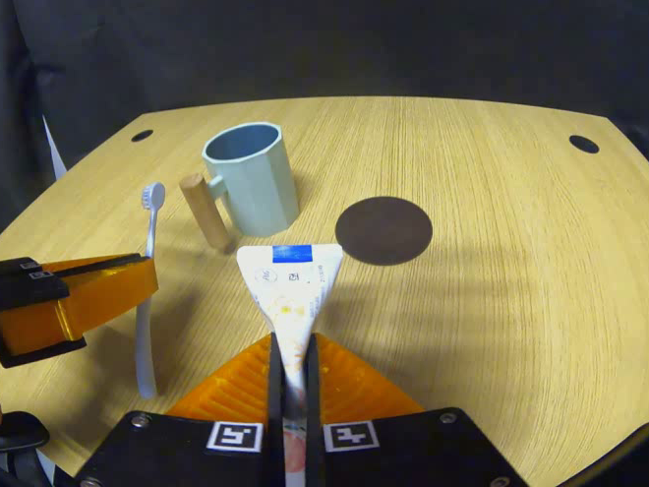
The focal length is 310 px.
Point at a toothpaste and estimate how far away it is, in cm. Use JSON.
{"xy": [288, 271], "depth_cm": 14.7}
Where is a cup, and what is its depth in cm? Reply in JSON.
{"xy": [235, 169], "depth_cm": 28.2}
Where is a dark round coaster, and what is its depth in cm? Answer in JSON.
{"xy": [384, 228], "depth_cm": 30.5}
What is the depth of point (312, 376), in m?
0.10
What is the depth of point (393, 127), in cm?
44.9
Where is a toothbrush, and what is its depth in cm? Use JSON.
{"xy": [152, 194], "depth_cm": 23.7}
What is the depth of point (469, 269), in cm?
24.5
